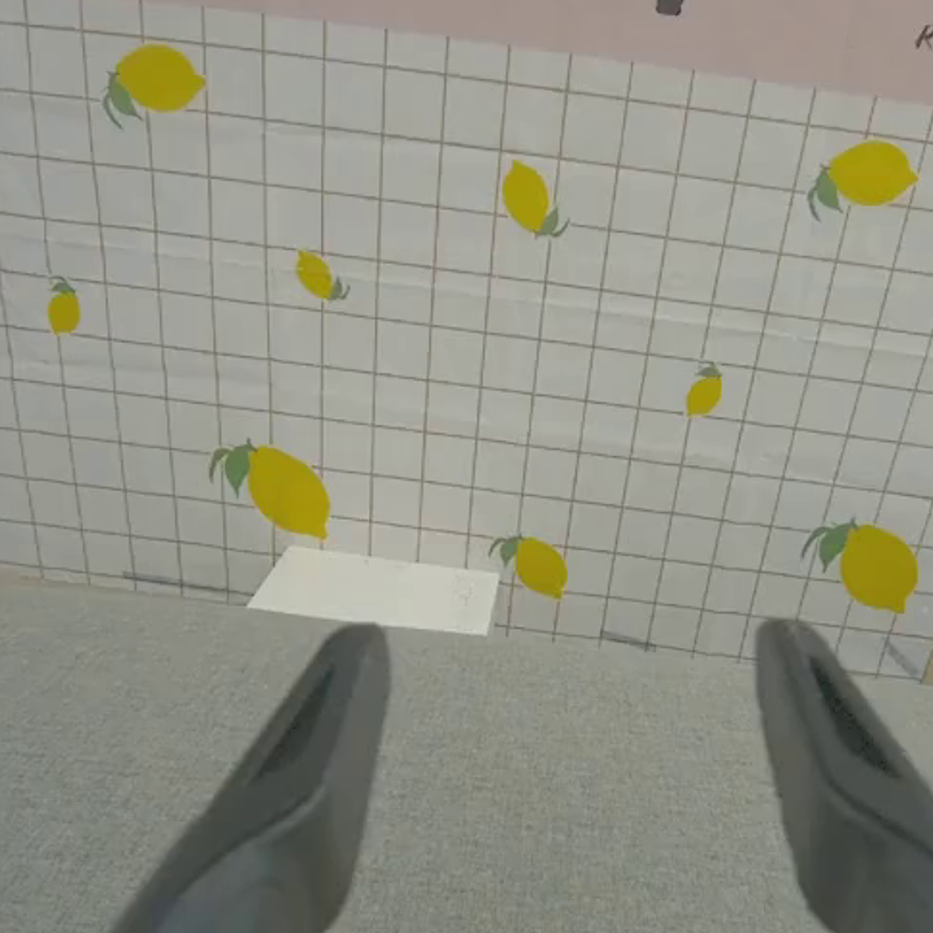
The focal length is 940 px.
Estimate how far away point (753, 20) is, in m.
0.718
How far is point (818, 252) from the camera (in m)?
0.791
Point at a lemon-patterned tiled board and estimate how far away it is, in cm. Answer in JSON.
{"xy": [191, 287], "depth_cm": 82.7}
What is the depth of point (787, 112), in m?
0.745
